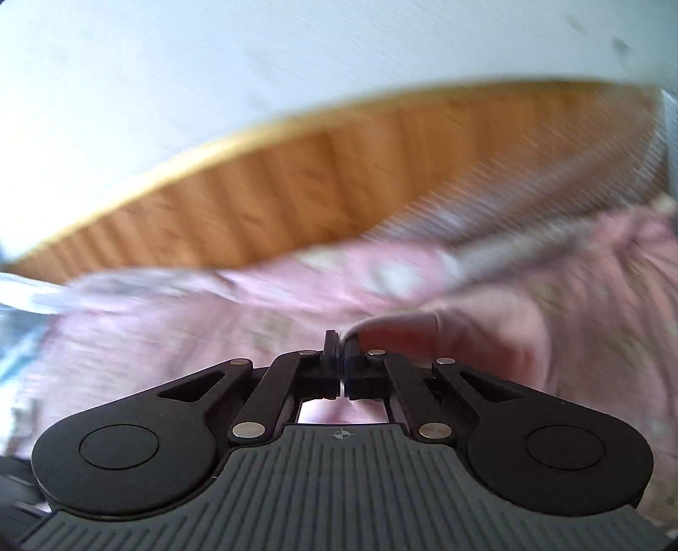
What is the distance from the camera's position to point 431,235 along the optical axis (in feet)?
1.27

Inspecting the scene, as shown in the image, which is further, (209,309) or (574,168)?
(209,309)

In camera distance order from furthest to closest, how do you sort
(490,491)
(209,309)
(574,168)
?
(209,309)
(574,168)
(490,491)

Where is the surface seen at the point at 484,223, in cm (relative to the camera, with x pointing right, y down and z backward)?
(17.5, -5.5, -37.2)

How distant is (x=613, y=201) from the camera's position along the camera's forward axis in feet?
1.09

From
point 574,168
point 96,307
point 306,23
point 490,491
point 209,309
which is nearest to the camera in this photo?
point 490,491

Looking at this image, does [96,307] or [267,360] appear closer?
[267,360]

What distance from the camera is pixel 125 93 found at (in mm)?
336

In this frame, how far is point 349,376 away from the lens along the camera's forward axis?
92 mm

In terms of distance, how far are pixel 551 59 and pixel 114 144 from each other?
65.1 cm

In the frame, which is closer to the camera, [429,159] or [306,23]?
[306,23]

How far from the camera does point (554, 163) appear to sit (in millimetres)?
329

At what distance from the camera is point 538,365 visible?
0.26 meters

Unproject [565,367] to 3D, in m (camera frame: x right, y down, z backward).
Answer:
(0.213, 0.098, -0.243)

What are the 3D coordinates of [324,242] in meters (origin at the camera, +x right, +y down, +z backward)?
(-0.032, -0.036, -0.466)

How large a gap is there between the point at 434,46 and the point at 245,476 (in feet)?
1.31

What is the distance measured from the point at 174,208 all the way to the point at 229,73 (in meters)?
0.23

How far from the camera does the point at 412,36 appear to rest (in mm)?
286

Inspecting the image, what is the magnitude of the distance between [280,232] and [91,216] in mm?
410

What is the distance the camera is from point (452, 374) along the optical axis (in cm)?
8.1

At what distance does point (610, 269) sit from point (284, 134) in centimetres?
45.8

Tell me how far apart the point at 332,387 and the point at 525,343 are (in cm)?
27.0

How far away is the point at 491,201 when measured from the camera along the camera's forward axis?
366mm
